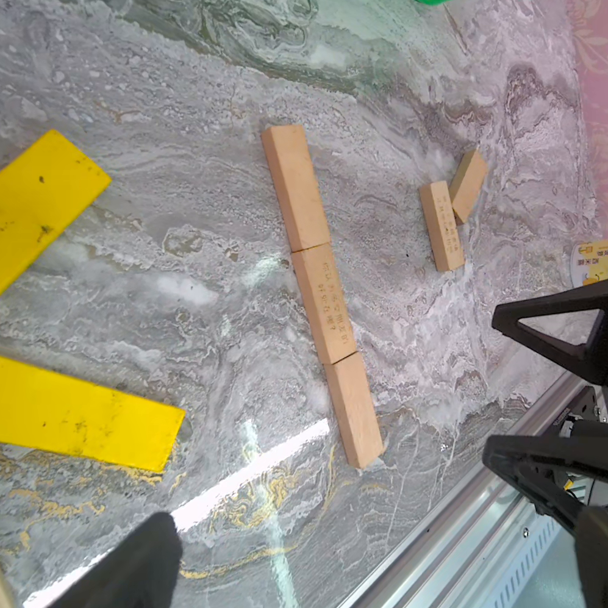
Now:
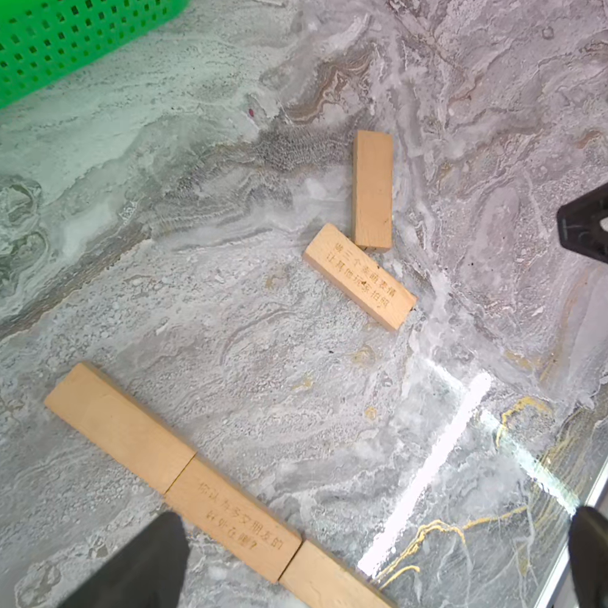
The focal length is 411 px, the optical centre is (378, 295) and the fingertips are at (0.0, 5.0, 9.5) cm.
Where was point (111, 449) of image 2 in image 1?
[290, 194]
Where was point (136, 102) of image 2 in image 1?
[384, 22]
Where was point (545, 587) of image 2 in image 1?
[443, 500]
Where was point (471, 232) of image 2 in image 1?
[490, 255]
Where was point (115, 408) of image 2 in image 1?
[305, 171]
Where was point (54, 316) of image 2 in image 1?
[286, 86]
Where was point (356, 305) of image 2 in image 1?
[429, 240]
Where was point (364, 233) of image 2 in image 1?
[457, 205]
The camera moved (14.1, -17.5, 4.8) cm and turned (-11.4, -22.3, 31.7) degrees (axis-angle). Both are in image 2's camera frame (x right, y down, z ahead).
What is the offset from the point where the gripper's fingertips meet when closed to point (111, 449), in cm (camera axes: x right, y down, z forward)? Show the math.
In image 1: (290, 194)
Lens distortion: small
With the camera's turn undone = (290, 194) rotated by (11.4, 22.3, -31.7) degrees = (380, 131)
Disparity in y = 131 - 449 = -318 px
Pixels from centre = 131 - 295 = -164 px
Depth = (focal length * move down - pixels from centre * move ahead) / disparity = (411 * (-17.5) - (-164) * 4.8) / (-318) = (-7192.5 - (-787.2)) / (-318) = -6405.3 / (-318) = 20.1 cm
Right of the camera ≈ -13.0 cm
Down from the camera ≈ 7.0 cm
Offset = (right, down, depth) - fingertips = (-13.0, 7.0, 20.1) - (0.0, 5.0, 9.5) = (-13.0, 2.0, 10.6) cm
Would closing now pinch that exact spot? no
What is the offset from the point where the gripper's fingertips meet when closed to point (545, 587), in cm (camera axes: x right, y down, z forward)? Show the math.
In image 1: (443, 500)
Lens distortion: small
With the camera's turn undone = (443, 500) rotated by (11.4, 22.3, -31.7) degrees = (704, 321)
Disparity in y = 321 - 587 = -266 px
Pixels from centre = 321 - 295 = 26 px
Depth = (focal length * move down - pixels from centre * move ahead) / disparity = (411 * (-17.5) - 26 * 4.8) / (-266) = (-7192.5 - 124.8) / (-266) = -7317.3 / (-266) = 27.5 cm
Right of the camera ≈ 11.2 cm
Down from the camera ≈ 18.3 cm
Offset = (right, down, depth) - fingertips = (11.2, 18.3, 27.5) - (0.0, 5.0, 9.5) = (11.2, 13.3, 18.0) cm
Would closing now pinch that exact spot? no
